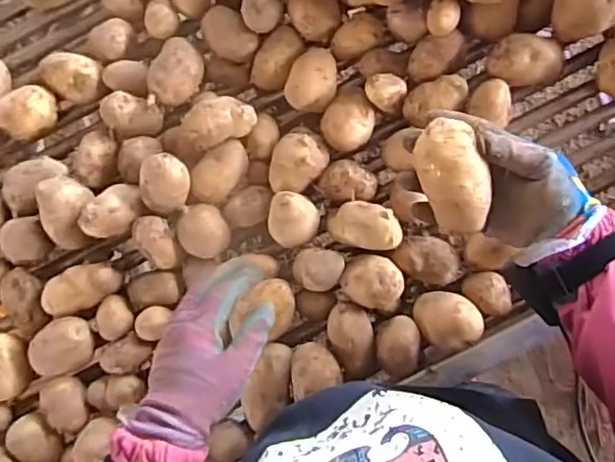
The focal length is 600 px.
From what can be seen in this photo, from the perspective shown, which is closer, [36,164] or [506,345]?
[506,345]

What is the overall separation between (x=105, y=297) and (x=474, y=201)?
0.439 meters

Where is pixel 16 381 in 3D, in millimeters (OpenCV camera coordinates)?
(-317, 165, 694)

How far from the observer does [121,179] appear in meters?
0.717

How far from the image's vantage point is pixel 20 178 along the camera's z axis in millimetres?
703

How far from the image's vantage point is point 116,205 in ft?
2.188

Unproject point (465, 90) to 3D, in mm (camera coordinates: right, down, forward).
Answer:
(172, -152, 629)

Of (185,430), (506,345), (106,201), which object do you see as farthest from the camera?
(106,201)

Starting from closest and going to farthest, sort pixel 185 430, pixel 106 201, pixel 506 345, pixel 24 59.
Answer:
pixel 185 430, pixel 506 345, pixel 106 201, pixel 24 59

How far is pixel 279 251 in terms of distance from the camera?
697mm

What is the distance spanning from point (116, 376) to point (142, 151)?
24.7 centimetres

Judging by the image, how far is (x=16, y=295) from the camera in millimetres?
700

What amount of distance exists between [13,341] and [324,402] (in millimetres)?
398

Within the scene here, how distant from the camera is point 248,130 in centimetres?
67.3

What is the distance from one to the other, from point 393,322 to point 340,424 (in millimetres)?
193

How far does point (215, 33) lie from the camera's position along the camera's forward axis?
0.693 metres

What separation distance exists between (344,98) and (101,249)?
1.105ft

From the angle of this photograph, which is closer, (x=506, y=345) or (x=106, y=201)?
(x=506, y=345)

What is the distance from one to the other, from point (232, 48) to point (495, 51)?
0.298 m

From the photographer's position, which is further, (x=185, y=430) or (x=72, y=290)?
(x=72, y=290)

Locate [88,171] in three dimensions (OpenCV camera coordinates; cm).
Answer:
(-24.6, -6.8, 70.6)

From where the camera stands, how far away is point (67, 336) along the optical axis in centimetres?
67.1

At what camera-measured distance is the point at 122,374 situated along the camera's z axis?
657 mm
